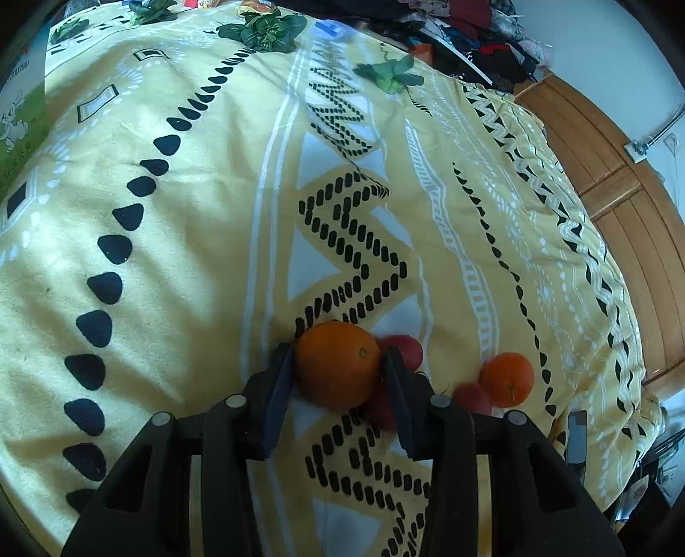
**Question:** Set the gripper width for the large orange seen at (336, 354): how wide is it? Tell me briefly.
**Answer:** Best guess: 3.4cm.

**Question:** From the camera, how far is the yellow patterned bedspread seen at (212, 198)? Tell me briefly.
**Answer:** Somewhere near 12.0cm.

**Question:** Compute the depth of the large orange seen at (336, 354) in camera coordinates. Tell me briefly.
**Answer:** 10.0cm.

